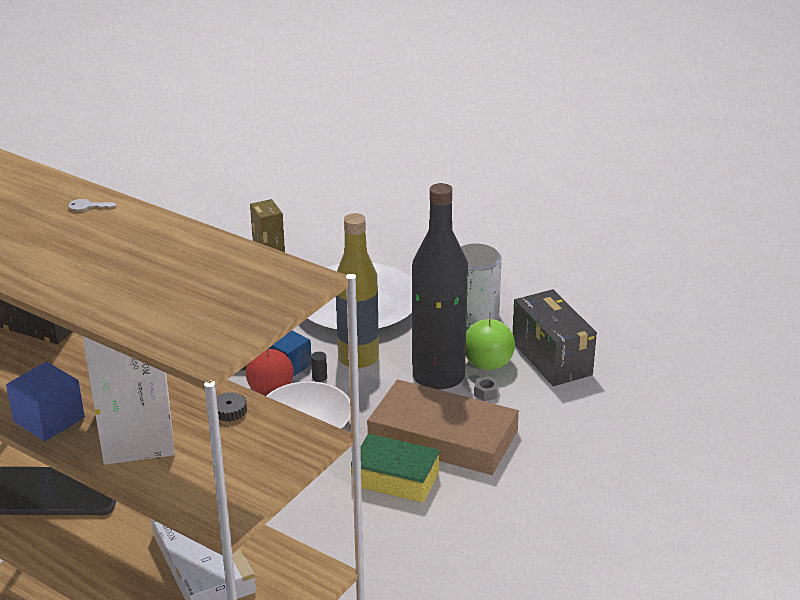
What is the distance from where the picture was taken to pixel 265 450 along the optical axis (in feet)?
4.015

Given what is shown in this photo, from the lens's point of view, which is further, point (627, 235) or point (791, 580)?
point (627, 235)

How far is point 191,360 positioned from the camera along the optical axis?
3.428 ft

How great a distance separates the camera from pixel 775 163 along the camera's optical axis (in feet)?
8.058

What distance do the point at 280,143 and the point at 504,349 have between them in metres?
0.832

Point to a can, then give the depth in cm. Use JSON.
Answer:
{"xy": [482, 282], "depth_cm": 196.5}

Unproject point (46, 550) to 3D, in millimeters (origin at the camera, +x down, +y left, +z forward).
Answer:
(255, 360, 1364)

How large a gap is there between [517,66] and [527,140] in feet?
1.143

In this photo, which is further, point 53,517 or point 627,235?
point 627,235

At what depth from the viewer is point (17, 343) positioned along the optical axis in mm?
1368

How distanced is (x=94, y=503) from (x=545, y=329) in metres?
0.725

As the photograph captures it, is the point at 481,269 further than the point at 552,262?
No

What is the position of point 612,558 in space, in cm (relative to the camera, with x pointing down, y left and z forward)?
(31.0, -25.5, 160.6)

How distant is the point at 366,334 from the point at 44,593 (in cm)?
58.5

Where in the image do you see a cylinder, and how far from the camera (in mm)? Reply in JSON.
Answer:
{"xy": [319, 366], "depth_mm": 1890}

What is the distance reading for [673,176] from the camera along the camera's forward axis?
241.6cm

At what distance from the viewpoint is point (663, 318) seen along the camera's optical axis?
2.035 m

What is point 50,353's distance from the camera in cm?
135.3

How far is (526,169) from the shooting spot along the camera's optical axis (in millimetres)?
2442
